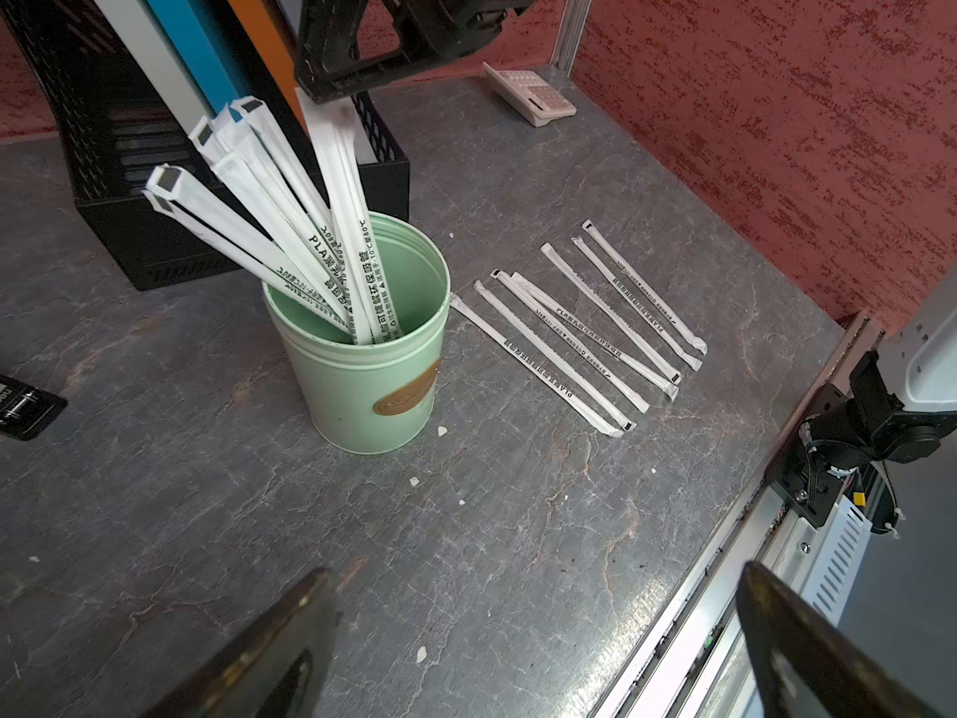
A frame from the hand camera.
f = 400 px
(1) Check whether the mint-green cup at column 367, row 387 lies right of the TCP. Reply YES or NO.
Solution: NO.
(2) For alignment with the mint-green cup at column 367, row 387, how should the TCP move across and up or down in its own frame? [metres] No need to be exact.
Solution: 0.11 m to the left / 0.04 m down.
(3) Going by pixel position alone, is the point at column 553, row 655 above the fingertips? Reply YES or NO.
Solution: NO.
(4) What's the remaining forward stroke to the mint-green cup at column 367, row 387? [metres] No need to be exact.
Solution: Roughly 0.15 m.
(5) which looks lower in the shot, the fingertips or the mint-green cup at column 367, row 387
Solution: The fingertips.
